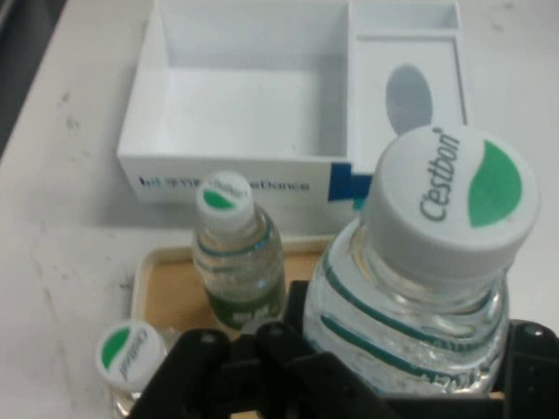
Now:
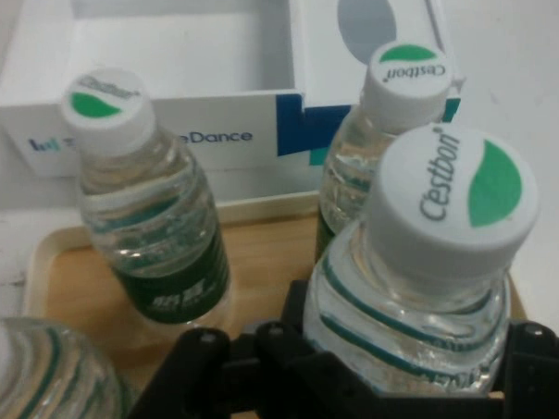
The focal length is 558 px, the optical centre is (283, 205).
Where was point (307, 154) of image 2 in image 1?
[351, 201]
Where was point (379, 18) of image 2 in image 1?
[419, 99]
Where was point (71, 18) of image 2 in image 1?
[166, 66]
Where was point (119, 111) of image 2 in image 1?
[234, 206]
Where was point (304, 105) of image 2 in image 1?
[353, 172]
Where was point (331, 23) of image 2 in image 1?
[380, 101]
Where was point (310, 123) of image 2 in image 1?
[356, 183]
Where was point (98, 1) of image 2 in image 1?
[190, 53]
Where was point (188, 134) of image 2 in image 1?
[259, 182]
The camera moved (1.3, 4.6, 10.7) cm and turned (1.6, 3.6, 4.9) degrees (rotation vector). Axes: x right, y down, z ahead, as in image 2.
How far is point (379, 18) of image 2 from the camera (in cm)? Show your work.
Same point in image 1: (419, 99)
Lens distortion: small
Corrected for the turn = (419, 99) rotated by (-1.6, -3.6, -4.9) degrees = (373, 107)
Parallax in y = 107 - 18 = 89 px
Pixels from centre = 107 - 205 = -98 px
Depth = (focal length * move down - pixels from centre * move ahead) / parallax = (558 * 4.6 - (-98) * 10.7) / 89 = (2566.8 - (-1048.6)) / 89 = 3615.4 / 89 = 40.6 cm
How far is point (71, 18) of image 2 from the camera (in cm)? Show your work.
Same point in image 1: (166, 66)
Lens distortion: small
Corrected for the turn = (166, 66) rotated by (-1.6, -3.6, -4.9) degrees = (119, 92)
Parallax in y = 92 - 18 = 74 px
Pixels from centre = 92 - 205 = -113 px
Depth = (focal length * move down - pixels from centre * move ahead) / parallax = (558 * 4.6 - (-113) * 10.7) / 74 = (2566.8 - (-1209.1)) / 74 = 3775.9 / 74 = 51.0 cm
